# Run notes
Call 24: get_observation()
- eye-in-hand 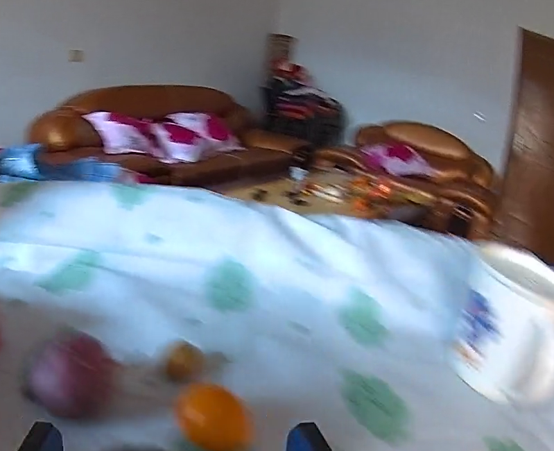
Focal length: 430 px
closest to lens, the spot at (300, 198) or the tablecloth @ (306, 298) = the tablecloth @ (306, 298)
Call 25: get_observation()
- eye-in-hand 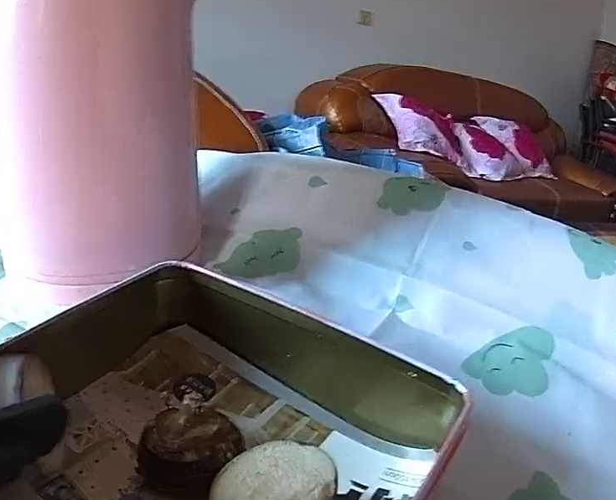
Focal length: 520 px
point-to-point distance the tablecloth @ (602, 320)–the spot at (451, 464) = 15.9 cm
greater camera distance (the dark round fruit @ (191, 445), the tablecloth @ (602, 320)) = the tablecloth
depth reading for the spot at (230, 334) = 23.3 cm
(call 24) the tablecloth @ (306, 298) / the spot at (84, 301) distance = 19.2 cm
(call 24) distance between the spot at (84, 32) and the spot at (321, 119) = 226.7 cm
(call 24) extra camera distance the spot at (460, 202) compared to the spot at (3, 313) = 280.9 cm
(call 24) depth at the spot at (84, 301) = 31.9 cm
